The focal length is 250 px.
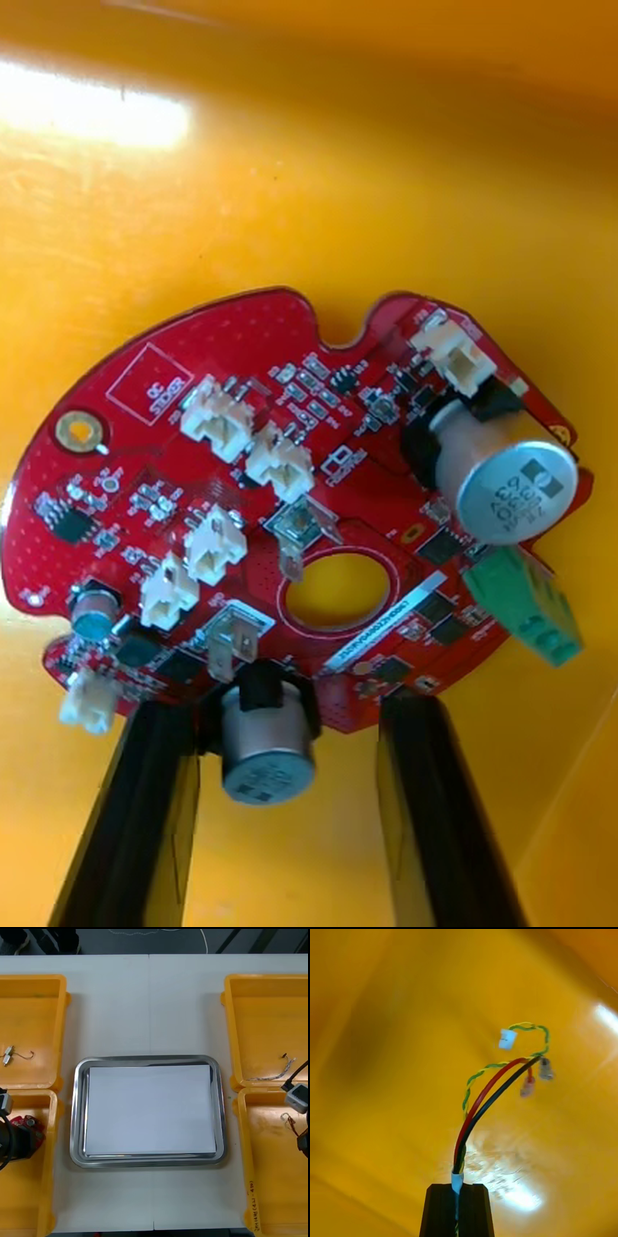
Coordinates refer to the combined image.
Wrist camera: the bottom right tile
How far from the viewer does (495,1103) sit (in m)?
0.180

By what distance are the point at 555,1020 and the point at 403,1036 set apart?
96 millimetres

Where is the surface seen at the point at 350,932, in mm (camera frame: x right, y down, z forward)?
(-65, -87, 139)

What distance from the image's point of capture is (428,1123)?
19.3 centimetres

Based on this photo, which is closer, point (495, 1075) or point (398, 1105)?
point (495, 1075)

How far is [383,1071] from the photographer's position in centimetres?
17.7

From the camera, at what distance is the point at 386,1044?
0.167m

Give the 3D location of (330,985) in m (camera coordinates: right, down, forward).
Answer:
(-0.084, -0.061, 0.153)

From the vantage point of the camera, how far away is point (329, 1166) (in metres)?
0.224

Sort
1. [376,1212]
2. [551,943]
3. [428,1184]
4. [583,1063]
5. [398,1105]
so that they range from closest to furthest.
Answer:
[551,943] → [583,1063] → [398,1105] → [428,1184] → [376,1212]

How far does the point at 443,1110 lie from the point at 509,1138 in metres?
0.054

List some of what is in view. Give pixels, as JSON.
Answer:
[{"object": "cable", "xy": [496, 1094]}]

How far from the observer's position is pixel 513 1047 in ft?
0.527

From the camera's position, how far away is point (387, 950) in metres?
0.141

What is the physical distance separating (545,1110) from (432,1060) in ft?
0.280

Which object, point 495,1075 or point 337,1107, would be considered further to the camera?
point 337,1107

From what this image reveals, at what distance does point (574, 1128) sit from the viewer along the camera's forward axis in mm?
183

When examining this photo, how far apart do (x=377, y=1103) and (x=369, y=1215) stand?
0.409 ft
